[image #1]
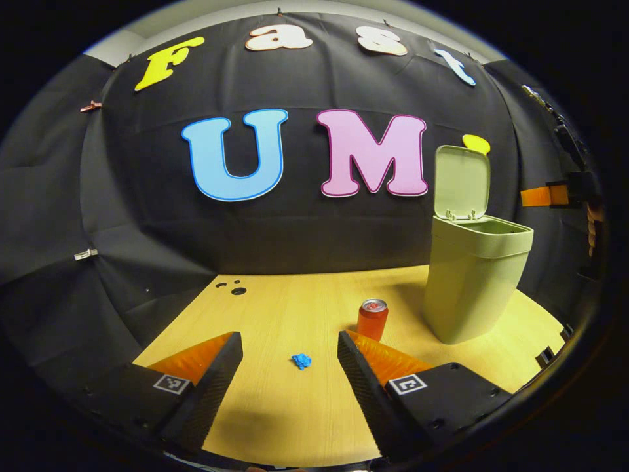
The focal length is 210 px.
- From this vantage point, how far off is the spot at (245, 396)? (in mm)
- The z-distance from the camera to the spot at (245, 396) is 247 mm.
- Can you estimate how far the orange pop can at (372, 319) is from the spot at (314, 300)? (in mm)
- The distance from the spot at (314, 300) to the orange pop can at (372, 319) is 257 mm.
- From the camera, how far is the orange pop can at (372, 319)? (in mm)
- From the lens, the orange pop can at (372, 319) is about 370 mm away.
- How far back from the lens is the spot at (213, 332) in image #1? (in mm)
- The camera is separated from the spot at (213, 332) in image #1 by 424 mm.
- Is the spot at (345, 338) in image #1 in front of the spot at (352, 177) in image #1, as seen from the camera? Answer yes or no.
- Yes
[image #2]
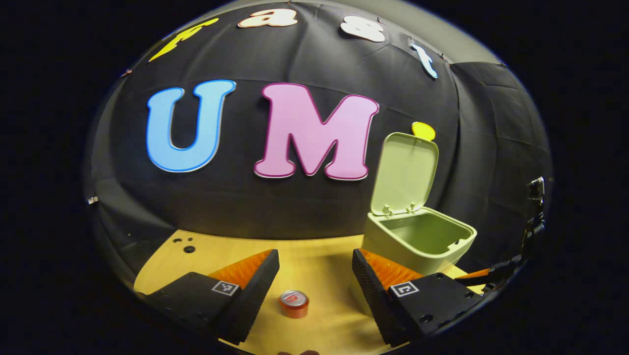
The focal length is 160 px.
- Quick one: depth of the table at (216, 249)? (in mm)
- The table at (216, 249) is at a depth of 464 mm.
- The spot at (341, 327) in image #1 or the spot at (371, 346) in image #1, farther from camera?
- Seen from the camera, of the spot at (341, 327) in image #1 and the spot at (371, 346) in image #1 the further one is the spot at (341, 327) in image #1.
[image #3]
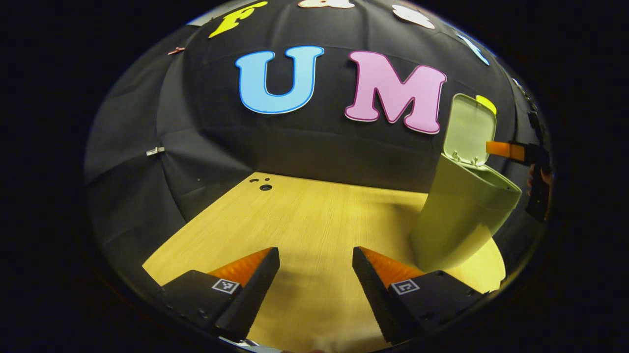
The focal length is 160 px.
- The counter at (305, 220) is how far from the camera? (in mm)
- The counter at (305, 220) has a depth from the camera of 479 mm.
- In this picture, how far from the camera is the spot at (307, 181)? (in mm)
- The distance between the lens and the spot at (307, 181) is 736 mm.
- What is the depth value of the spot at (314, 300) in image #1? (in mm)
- Relative to the camera, the spot at (314, 300) in image #1 sits at a depth of 597 mm.
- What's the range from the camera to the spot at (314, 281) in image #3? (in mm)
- The scene depth at the spot at (314, 281) in image #3 is 278 mm.
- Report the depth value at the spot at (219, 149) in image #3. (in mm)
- The spot at (219, 149) in image #3 lies at roughly 634 mm from the camera.
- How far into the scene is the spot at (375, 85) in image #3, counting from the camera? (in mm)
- The spot at (375, 85) in image #3 lies at roughly 400 mm from the camera.
